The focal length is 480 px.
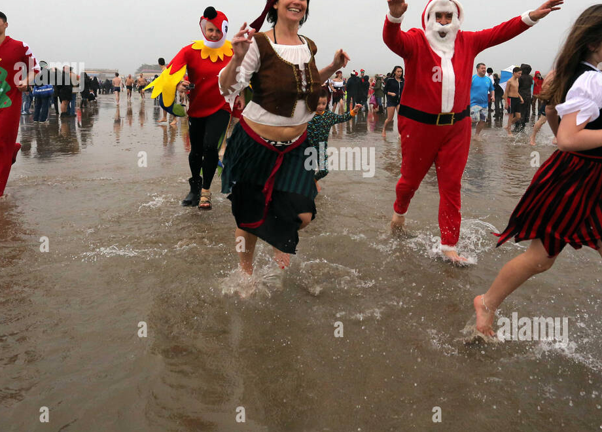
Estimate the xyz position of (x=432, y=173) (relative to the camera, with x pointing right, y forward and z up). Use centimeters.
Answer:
(214, 769, 69)

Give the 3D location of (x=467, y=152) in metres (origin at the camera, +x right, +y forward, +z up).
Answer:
(1.38, 3.90, 0.53)

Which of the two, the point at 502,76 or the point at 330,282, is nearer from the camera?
the point at 330,282

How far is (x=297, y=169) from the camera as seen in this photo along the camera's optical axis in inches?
131

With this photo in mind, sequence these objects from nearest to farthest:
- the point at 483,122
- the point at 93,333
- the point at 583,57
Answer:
the point at 583,57, the point at 93,333, the point at 483,122

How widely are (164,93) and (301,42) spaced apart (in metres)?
2.77

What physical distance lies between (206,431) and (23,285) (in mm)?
2175

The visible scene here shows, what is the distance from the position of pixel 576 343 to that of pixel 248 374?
1.84 metres

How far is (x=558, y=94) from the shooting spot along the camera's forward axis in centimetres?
239

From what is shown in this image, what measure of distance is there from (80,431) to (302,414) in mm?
918

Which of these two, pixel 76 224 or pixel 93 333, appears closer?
pixel 93 333

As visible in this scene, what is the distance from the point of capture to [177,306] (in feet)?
10.6

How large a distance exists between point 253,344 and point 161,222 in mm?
2654

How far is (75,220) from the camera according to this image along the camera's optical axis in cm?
521

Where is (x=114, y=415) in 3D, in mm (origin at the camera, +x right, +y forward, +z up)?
(-799, 2212, -855)

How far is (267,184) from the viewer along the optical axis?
3262 millimetres

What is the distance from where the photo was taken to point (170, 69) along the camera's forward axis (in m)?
5.61

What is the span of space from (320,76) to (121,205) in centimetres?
343

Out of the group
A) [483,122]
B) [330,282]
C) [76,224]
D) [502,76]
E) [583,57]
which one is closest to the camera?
[583,57]

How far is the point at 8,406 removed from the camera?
7.56ft

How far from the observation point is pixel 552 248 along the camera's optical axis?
238 cm

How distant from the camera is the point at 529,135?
13679mm

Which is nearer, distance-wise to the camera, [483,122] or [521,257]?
[521,257]
